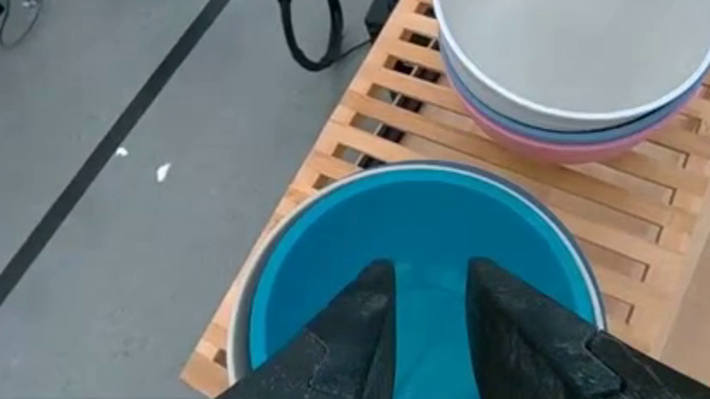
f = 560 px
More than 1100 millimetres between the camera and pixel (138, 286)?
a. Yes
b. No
a
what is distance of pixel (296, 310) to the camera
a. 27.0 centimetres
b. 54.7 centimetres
a
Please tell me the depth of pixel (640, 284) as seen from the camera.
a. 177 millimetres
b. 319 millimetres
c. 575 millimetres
b
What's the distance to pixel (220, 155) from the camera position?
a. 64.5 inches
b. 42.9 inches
a
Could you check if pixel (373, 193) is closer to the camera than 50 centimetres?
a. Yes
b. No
a
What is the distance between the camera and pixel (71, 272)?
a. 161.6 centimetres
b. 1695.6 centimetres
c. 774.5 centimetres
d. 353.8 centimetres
a
